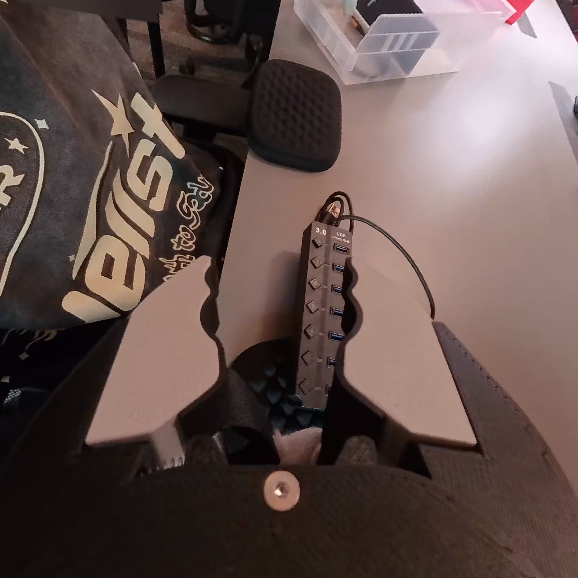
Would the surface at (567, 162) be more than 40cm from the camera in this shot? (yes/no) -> Yes
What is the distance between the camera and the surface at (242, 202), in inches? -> 13.6in or so.
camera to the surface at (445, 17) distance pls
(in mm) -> Roughly 424mm.
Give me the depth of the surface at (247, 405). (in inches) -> 9.3in from the camera.
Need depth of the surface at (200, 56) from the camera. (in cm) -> That's 146.6cm.
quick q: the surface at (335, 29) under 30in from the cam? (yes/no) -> Yes
